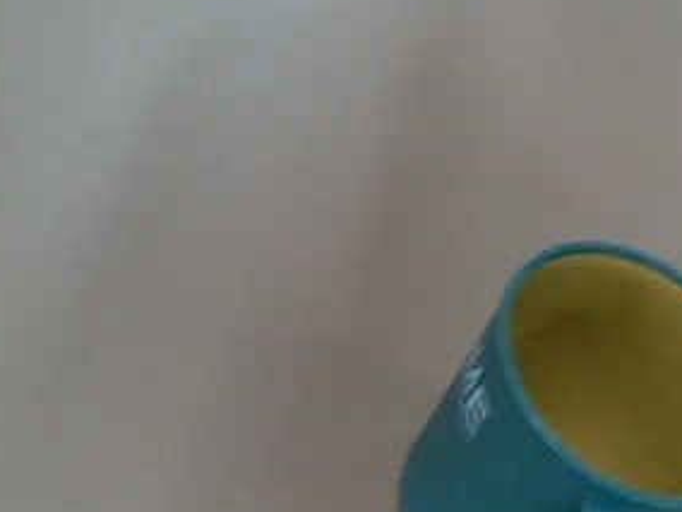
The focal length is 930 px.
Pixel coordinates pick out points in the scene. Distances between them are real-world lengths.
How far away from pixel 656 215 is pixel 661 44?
145 millimetres

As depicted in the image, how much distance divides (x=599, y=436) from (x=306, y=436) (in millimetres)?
96

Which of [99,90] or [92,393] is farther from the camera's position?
[99,90]

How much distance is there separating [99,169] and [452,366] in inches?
5.78

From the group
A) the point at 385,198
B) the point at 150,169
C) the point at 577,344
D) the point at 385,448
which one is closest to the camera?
the point at 577,344

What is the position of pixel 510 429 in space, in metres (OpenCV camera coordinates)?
(0.042, 0.043, 0.225)

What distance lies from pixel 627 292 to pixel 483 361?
0.059 metres

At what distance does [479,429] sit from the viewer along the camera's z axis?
24.0 cm

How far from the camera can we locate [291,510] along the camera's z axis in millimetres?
287

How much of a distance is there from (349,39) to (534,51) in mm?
103

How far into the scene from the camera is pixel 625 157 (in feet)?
1.478

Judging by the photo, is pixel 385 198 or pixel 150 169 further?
pixel 385 198

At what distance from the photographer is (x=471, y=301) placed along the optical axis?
363 mm

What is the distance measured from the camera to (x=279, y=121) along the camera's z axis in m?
0.398

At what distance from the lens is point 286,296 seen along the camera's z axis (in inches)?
13.40

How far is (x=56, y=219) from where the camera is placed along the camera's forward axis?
33.6cm

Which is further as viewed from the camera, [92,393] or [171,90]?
[171,90]

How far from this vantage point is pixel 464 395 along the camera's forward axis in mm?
251

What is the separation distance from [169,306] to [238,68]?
0.428 feet

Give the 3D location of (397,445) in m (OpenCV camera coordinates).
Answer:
(0.019, 0.065, 0.313)

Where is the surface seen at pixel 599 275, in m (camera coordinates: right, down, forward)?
(0.075, 0.006, 0.266)

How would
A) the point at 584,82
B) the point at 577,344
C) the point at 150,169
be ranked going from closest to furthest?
the point at 577,344, the point at 150,169, the point at 584,82

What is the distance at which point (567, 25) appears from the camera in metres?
0.509
